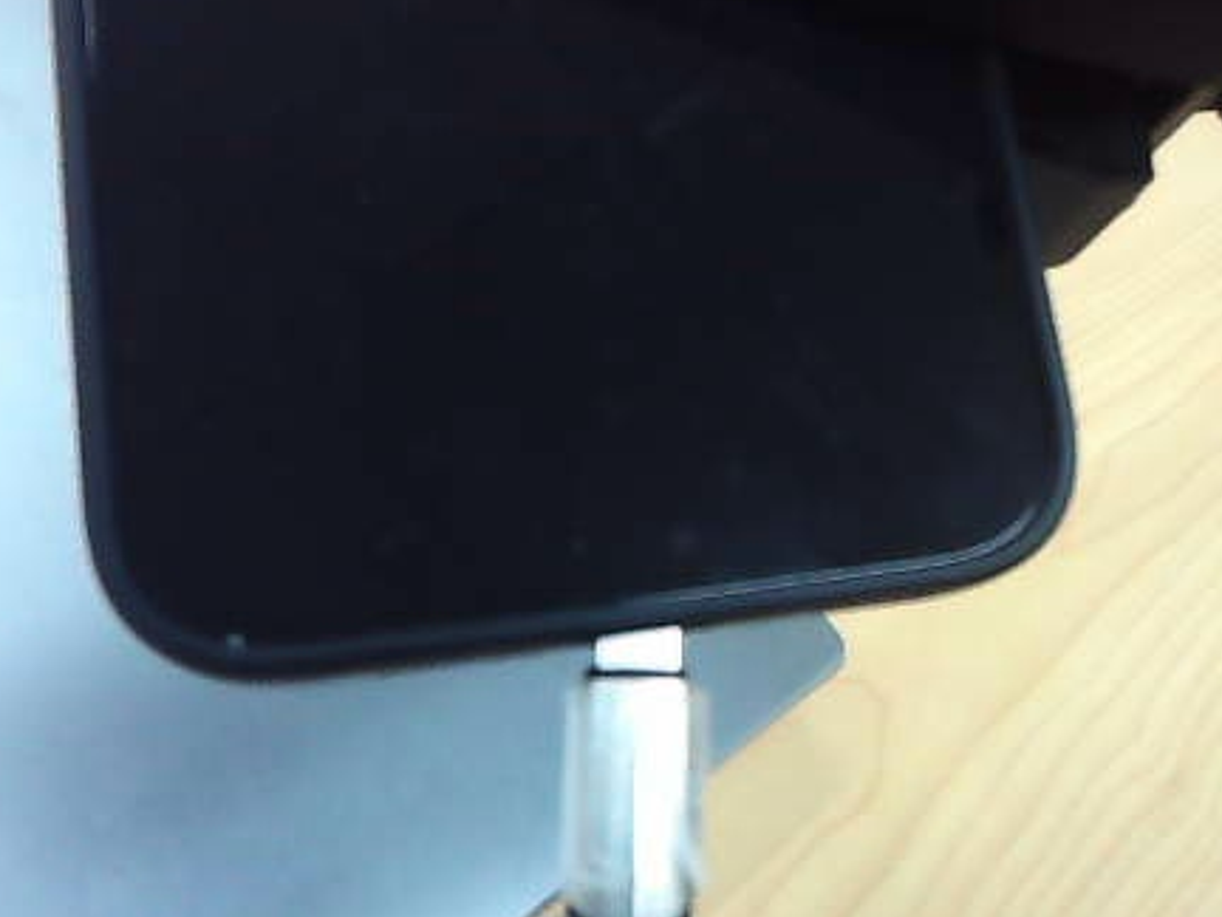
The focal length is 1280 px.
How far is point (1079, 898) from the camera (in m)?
0.251
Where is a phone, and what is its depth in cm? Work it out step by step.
Pixel: (544, 290)
Endpoints: (71, 242), (1023, 182)
Span in pixels = √((1023 - 71)² + (242 - 182)²) = 954 px
True span ≈ 7.7 cm
Depth = focal length × true span / span in pixels = 1280 × 7.7 / 954 = 10.3 cm
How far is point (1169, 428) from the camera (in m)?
0.379
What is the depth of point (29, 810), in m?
0.150
